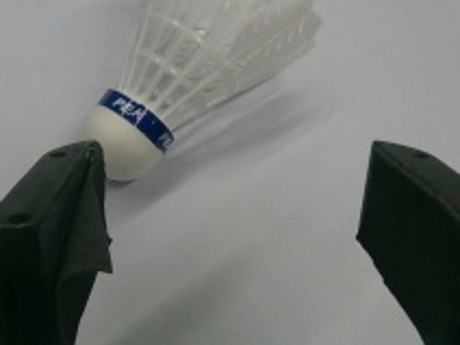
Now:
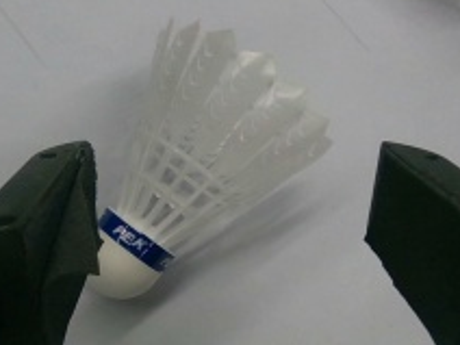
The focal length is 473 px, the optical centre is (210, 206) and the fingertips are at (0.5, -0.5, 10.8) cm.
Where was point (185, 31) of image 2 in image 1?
out of view
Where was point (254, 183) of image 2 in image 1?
[248, 54]
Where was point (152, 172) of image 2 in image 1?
[149, 45]
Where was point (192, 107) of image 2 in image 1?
out of view
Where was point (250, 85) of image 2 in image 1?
out of view
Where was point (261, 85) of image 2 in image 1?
out of view
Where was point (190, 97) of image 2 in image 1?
out of view
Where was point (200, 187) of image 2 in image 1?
[195, 56]
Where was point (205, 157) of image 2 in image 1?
[198, 23]
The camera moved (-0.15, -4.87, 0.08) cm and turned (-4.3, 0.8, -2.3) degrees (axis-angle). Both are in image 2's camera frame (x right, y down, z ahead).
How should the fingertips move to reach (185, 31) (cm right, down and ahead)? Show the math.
In image 1: out of view, so can't triangulate
Estimated depth ~ 13.1 cm
Right of the camera = (x - centre x) * depth / focal length = (185 - 210) * 13.1 / 473 = -0.7 cm
Down from the camera = (y - centre y) * depth / focal length = (31 - 206) * 13.1 / 473 = -4.8 cm
From the fingertips = (right, down, depth) - fingertips = (-0.7, -4.8, 13.1) - (0.5, -0.5, 10.8) = (-1.2, -4.3, 2.3) cm
Would the fingertips close on that exact spot? no
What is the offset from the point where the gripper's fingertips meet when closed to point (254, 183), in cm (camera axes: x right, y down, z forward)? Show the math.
In image 1: (248, 54)
Lens distortion: small
Without the rotation = (248, 54) rotated by (4.3, -0.8, 2.3) degrees = (249, 16)
Parallax in y = 16 - 183 = -167 px
Pixels from centre = 16 - 206 = -190 px
Depth = (focal length * move down - pixels from centre * move ahead) / parallax = (473 * (-4.87) - (-190) * 0.08) / (-167) = (-2303.51 - (-15.2)) / (-167) = -2288.31 / (-167) = 13.7 cm
Right of the camera = (x - centre x) * depth / focal length = (254 - 210) * 13.7 / 473 = 1.3 cm
Down from the camera = (y - centre y) * depth / focal length = (183 - 206) * 13.7 / 473 = -0.7 cm
From the fingertips = (right, down, depth) - fingertips = (1.3, -0.7, 13.7) - (0.5, -0.5, 10.8) = (0.8, -0.2, 2.9) cm
Would the fingertips close on that exact spot? no
